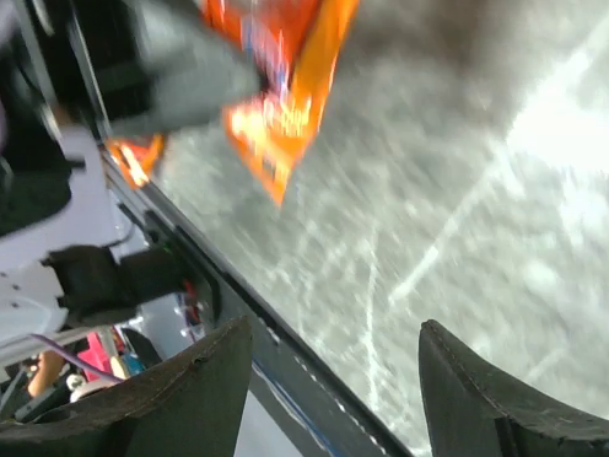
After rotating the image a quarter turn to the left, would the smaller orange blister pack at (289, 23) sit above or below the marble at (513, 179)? Below.
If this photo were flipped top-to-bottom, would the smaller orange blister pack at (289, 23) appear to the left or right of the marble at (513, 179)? Left.
